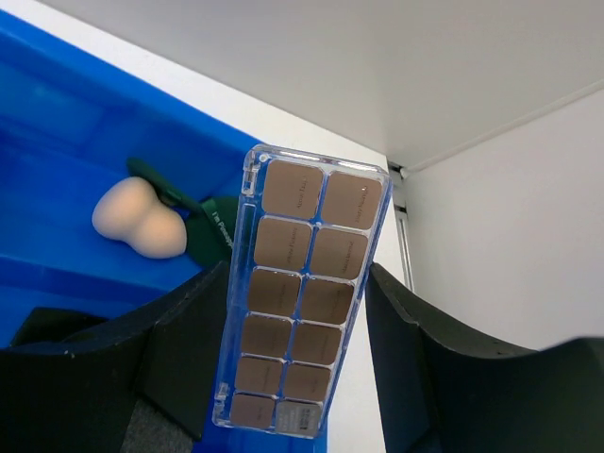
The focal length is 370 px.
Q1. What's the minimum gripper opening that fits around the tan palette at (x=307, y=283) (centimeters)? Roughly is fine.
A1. About 5cm across.

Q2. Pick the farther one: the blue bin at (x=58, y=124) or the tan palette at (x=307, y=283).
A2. The blue bin sits farther back.

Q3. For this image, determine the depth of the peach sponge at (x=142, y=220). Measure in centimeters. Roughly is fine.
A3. Depth: 21cm.

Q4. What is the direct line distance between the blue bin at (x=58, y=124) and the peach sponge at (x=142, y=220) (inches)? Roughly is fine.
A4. Just about 3in.

